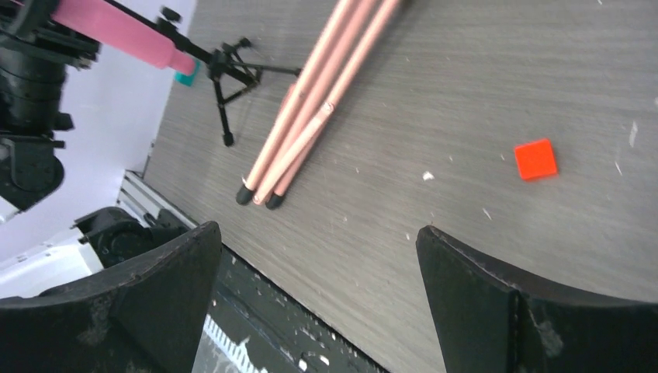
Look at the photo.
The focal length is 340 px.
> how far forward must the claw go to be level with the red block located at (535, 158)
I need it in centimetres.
~9.9 cm
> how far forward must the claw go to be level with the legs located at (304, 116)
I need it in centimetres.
~22.0 cm
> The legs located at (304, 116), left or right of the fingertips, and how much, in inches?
Left by 0.7 in
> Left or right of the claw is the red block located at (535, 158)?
Right
